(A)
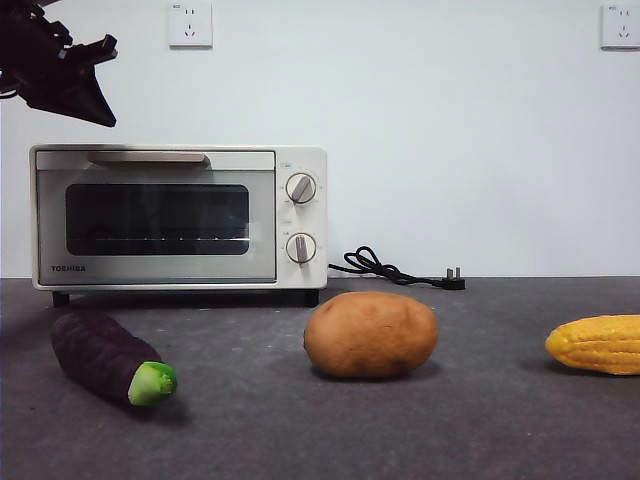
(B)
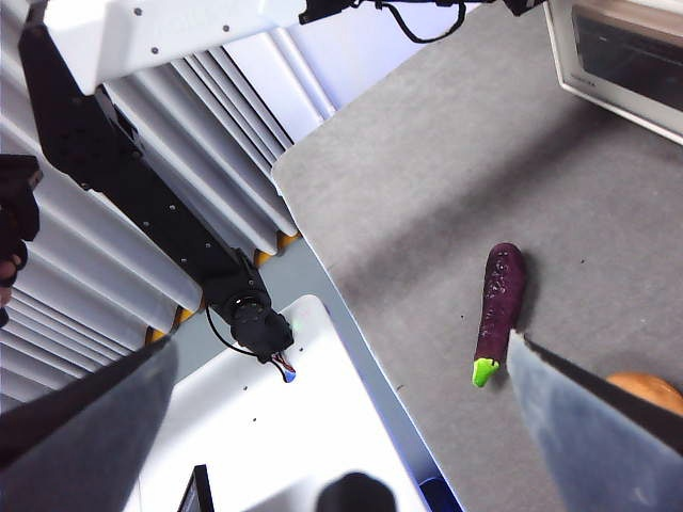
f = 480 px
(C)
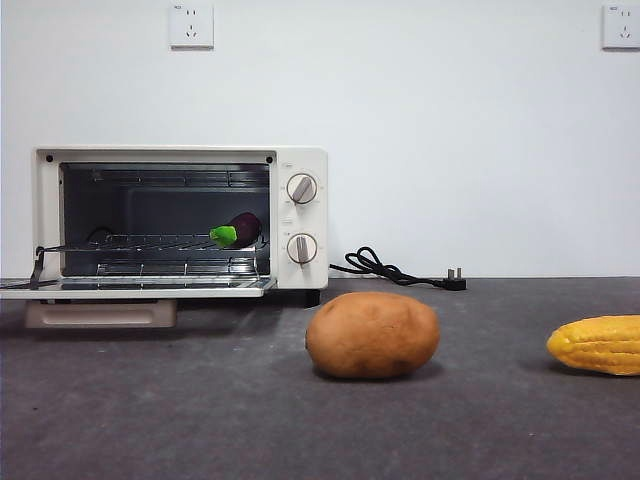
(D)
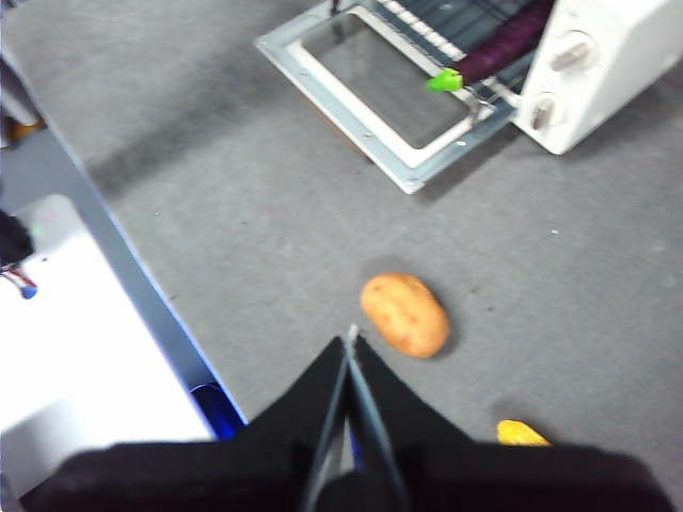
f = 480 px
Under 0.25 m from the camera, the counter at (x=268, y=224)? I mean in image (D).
no
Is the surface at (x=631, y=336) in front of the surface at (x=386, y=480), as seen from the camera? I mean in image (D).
no
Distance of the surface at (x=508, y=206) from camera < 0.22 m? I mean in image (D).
no
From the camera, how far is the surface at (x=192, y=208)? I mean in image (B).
about 0.50 m
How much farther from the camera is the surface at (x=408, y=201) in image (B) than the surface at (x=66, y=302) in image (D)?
0.20 m
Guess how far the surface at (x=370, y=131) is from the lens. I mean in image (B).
about 0.84 m
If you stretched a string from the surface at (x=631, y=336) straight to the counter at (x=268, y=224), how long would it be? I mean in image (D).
about 0.39 m
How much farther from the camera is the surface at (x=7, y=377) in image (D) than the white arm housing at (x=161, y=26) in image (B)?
0.12 m
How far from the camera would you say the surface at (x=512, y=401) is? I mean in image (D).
about 0.45 m
